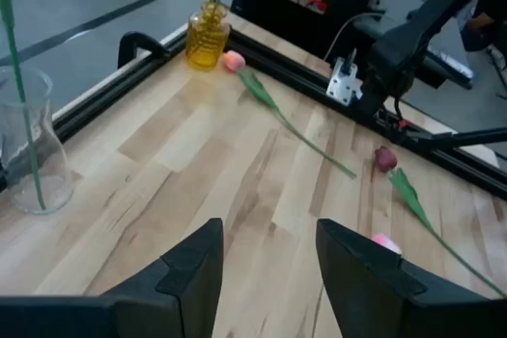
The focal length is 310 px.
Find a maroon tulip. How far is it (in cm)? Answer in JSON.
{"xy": [385, 157], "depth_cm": 54.3}
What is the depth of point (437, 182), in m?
0.59
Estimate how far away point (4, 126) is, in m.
0.24
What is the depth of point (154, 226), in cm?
35.1
